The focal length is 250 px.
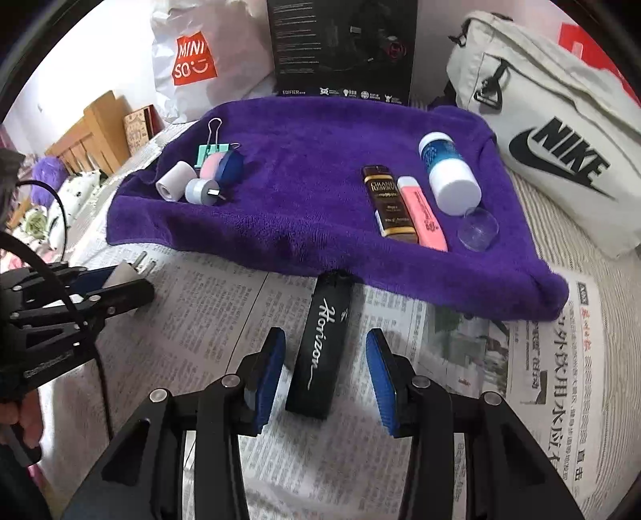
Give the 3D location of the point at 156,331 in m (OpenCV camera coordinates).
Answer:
(-0.111, 0.039, 0.130)

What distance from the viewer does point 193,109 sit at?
29.9 centimetres

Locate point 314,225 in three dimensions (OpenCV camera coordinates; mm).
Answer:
(-6, -23, 121)

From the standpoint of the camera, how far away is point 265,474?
0.087 meters

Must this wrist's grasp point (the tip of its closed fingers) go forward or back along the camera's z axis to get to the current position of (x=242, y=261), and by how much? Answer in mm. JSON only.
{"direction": "forward", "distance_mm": 22}

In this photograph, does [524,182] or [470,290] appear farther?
[524,182]

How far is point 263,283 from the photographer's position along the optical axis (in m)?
0.148

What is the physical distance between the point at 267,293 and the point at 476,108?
288 mm

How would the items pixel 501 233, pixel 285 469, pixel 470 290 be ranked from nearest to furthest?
1. pixel 285 469
2. pixel 470 290
3. pixel 501 233

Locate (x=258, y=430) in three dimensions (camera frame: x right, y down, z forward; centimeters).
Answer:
(-2.1, 5.0, 6.4)

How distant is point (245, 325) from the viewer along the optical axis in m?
0.133

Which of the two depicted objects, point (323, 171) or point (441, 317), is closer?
point (441, 317)

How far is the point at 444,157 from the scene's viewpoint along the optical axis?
0.511ft

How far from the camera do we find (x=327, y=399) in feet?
0.338

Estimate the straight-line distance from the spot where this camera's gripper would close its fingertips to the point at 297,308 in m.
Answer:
0.025

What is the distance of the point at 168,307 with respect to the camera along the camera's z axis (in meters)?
0.141

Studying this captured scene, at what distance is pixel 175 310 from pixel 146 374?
0.048m

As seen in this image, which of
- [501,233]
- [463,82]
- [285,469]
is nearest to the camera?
[285,469]

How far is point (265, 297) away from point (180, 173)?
14.4cm

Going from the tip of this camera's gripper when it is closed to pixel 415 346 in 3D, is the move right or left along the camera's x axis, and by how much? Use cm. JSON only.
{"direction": "right", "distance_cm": 4.7}

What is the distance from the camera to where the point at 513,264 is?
0.114 m

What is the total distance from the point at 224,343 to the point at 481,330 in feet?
0.492

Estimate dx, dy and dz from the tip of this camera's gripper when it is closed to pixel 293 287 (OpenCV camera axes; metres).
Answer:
(-0.020, -0.028, 0.016)

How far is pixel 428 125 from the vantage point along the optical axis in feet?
0.702

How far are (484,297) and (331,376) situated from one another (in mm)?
88

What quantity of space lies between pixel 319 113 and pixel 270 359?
10.45 inches

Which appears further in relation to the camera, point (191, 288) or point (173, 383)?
point (191, 288)
